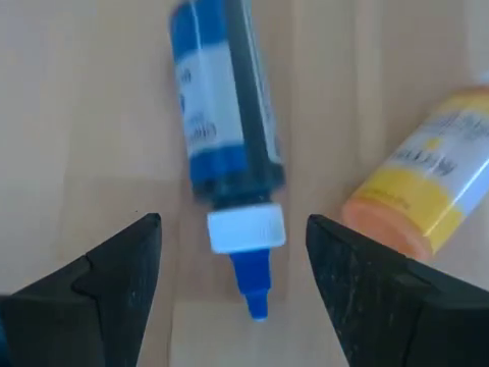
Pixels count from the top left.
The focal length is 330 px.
What's the actual width across the white cap at 247,228 (mm)?
15 millimetres
How long is the white cap at 247,228 in actual size (mm)?
26 millimetres
how far between the white cap at 247,228 and the larger blue-labelled bottle at 228,117
Report lengths in mm.
39 millimetres
